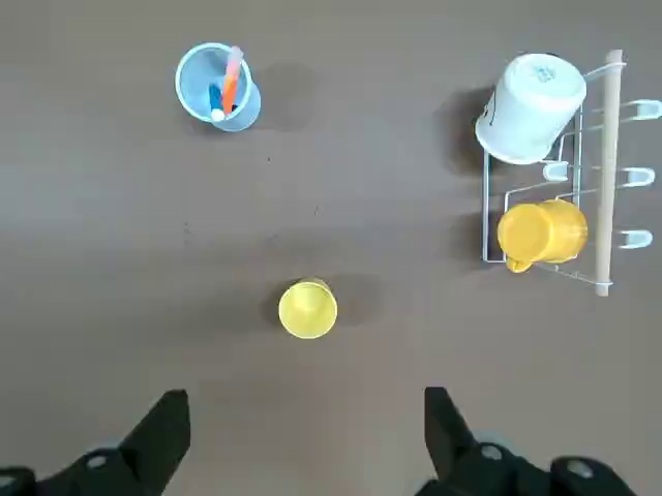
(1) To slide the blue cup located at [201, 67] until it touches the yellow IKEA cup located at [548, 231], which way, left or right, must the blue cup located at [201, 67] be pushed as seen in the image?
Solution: right
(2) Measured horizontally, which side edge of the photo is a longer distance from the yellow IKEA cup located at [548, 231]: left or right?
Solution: left
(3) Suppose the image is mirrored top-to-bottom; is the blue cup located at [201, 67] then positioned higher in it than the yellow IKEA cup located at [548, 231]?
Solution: no
